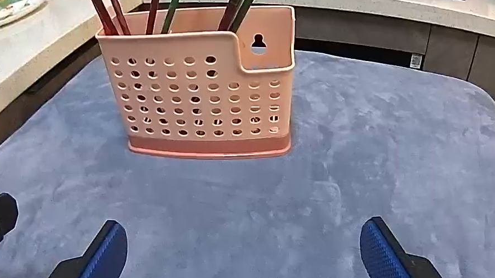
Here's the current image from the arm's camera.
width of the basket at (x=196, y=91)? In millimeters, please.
179 millimeters
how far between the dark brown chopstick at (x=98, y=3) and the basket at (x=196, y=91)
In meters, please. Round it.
0.13 meters
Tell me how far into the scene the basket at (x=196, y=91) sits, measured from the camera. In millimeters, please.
319 millimeters
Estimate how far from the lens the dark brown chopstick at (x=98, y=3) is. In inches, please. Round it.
12 inches
